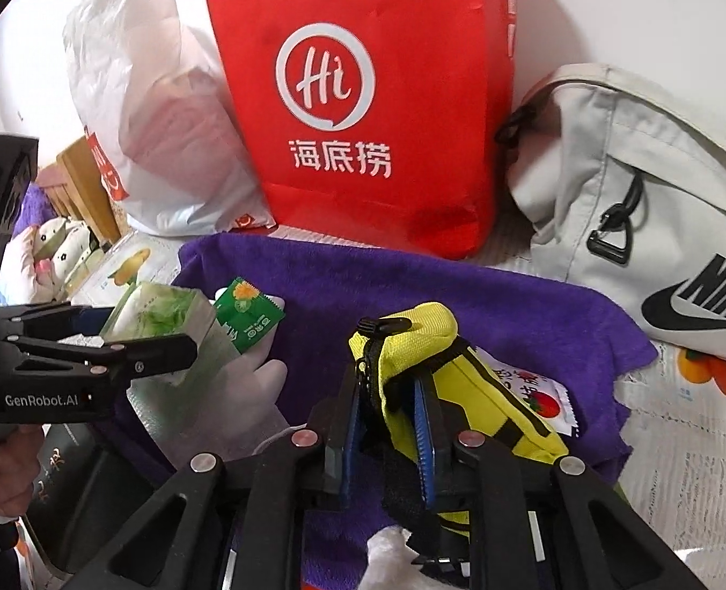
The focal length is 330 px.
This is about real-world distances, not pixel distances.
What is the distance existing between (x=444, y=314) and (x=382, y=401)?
0.04 m

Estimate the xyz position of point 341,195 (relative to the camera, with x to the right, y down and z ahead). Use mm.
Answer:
(-19, -84, 271)

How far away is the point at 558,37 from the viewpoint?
183 mm

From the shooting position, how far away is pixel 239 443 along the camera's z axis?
18.1 centimetres

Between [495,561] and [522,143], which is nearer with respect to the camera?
[495,561]

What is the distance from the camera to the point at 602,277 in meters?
0.18

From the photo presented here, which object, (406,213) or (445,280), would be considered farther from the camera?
(406,213)

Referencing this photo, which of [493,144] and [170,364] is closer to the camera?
[170,364]

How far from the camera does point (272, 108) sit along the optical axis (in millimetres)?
236

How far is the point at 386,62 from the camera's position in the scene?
0.17 meters

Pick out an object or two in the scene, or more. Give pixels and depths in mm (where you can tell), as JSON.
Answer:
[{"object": "tissue pack", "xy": [159, 312], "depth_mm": 166}, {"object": "dark tin", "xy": [75, 468]}, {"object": "yellow pouch", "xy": [435, 355]}, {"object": "towel", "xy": [515, 312], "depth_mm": 211}, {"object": "strawberry sachet", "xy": [537, 387]}]

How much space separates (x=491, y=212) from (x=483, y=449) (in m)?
0.22

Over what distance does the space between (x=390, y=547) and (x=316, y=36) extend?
29.9 centimetres

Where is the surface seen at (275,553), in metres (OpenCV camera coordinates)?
(-0.017, 0.046, 0.044)

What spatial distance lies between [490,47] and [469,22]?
0.02 m

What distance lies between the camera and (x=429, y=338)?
4.57 inches

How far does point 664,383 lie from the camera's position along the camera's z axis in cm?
16.5

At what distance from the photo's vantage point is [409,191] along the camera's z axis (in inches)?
9.23
